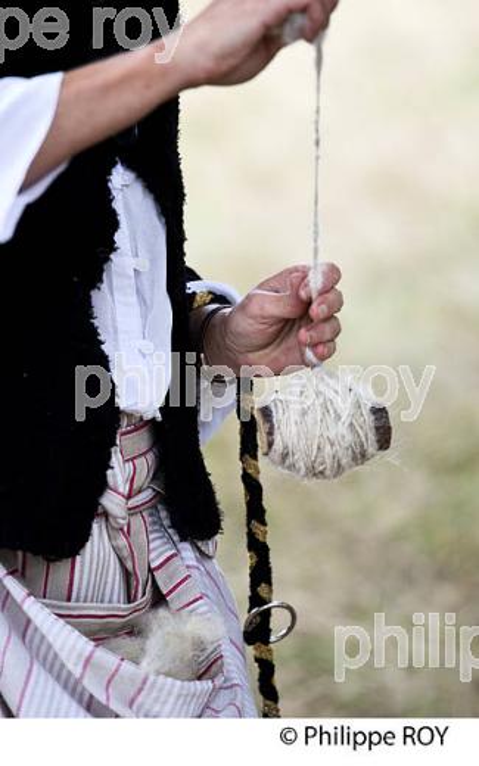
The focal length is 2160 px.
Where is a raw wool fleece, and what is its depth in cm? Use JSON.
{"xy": [170, 642], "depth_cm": 162.2}
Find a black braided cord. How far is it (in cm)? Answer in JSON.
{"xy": [258, 553], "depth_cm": 183.8}
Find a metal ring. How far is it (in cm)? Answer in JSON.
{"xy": [271, 607], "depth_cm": 183.8}
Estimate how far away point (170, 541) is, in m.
1.70
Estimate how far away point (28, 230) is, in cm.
153.1
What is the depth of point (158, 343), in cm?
165.8
